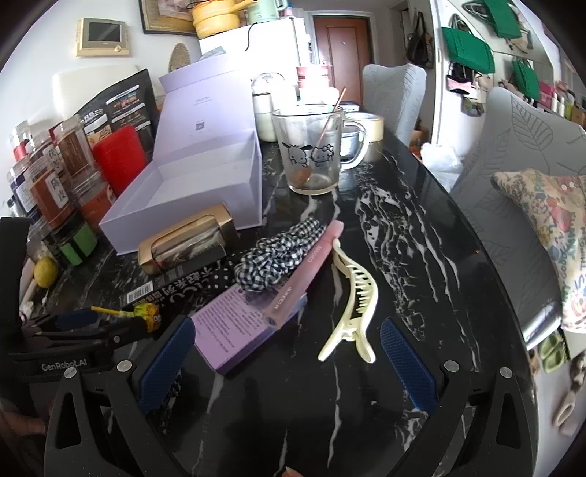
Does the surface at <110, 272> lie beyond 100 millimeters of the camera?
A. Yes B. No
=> A
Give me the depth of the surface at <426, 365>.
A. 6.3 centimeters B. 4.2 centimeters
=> A
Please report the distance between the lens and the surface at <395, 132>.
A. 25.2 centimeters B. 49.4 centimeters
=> B
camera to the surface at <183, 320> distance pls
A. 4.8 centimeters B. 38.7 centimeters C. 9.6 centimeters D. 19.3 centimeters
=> C
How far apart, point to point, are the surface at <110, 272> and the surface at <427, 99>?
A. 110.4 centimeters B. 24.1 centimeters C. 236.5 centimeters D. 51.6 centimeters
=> C
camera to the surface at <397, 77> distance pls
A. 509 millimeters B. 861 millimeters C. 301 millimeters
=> A
